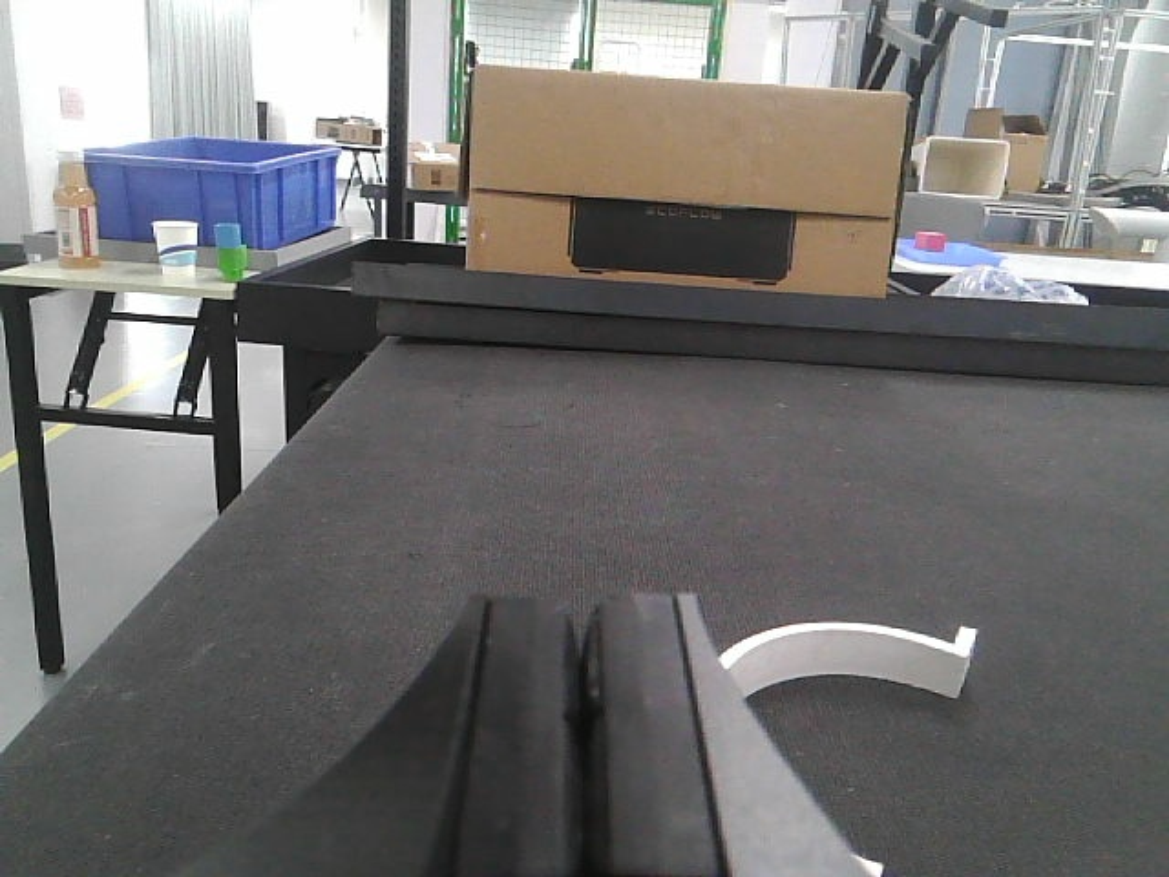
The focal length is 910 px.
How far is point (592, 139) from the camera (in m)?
0.92
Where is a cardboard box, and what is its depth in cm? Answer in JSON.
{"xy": [685, 179], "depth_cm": 93.1}
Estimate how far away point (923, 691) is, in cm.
40.3
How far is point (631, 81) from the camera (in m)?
0.93
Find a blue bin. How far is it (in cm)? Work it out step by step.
Position in the image: (196, 194)
Edges: (90, 185), (334, 199)
Span in pixels = √((334 − 90)² + (199 − 185)²) = 244 px
True span ≈ 42.1 cm
Depth = focal length × true span ÷ span in pixels = 910 × 42.1 ÷ 244 = 157.0 cm
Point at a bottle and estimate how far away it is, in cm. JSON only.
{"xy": [73, 212], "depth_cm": 135.2}
